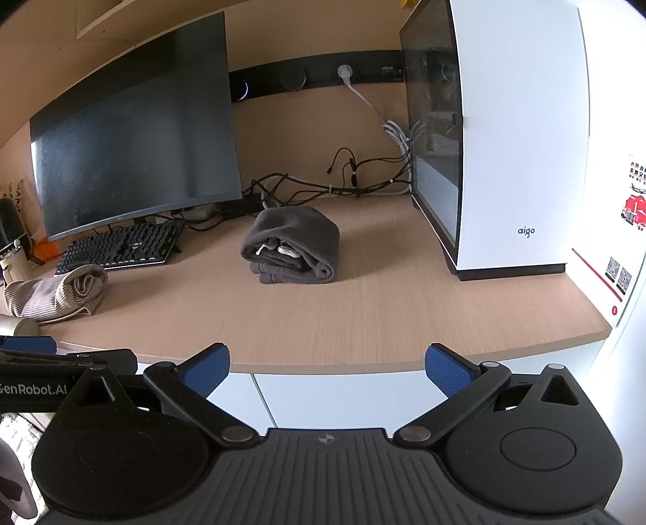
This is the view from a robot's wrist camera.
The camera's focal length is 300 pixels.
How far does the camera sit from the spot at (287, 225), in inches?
Around 18.1 in.
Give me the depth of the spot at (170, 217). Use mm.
The spot at (170, 217) sits about 736 mm away.
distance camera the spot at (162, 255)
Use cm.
The camera is 55.4 cm from the spot at (162, 255).
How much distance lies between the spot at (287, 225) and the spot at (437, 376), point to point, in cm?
They're about 37.5 cm apart.
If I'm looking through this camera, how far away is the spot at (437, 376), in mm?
Its depth is about 121 mm.
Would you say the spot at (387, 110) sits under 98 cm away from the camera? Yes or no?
Yes
